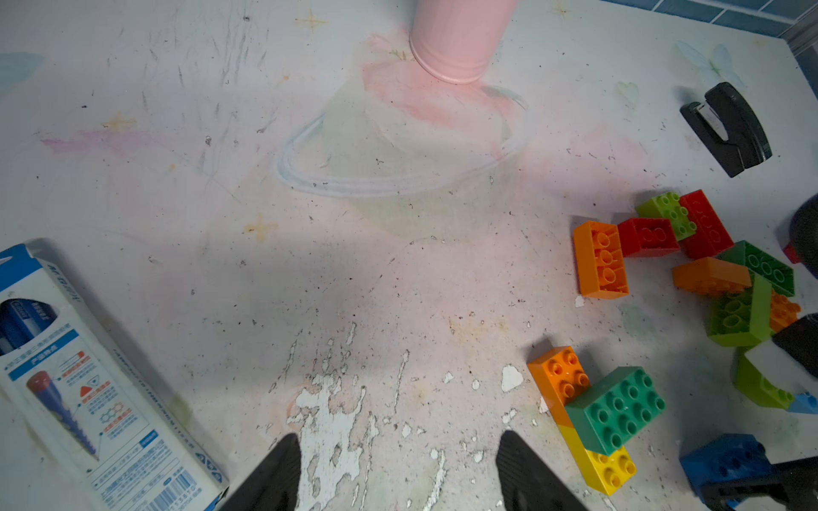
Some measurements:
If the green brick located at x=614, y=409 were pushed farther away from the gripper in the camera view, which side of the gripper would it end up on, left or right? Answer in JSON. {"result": "right"}
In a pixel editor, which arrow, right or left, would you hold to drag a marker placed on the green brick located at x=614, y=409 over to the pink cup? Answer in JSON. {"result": "left"}
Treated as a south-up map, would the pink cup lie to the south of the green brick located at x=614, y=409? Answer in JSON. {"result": "yes"}
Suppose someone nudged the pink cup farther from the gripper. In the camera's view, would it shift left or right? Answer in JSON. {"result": "right"}
